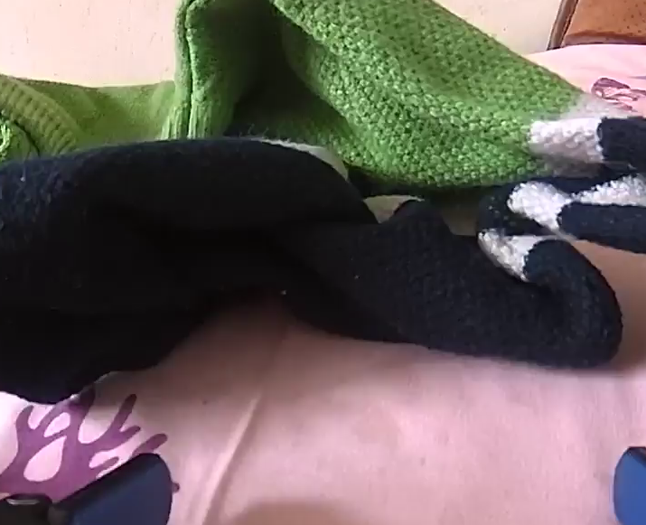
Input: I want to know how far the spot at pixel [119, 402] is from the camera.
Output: 210 millimeters
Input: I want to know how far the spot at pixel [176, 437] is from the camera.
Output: 192 millimeters
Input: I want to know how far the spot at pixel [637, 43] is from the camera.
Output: 462 millimeters
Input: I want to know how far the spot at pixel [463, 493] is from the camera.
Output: 158 millimeters
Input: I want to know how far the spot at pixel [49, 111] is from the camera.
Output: 280 millimeters
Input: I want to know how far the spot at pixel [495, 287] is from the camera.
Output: 193 millimeters
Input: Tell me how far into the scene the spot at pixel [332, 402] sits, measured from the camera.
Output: 194 millimeters
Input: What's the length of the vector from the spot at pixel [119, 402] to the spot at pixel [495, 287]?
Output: 125 millimeters
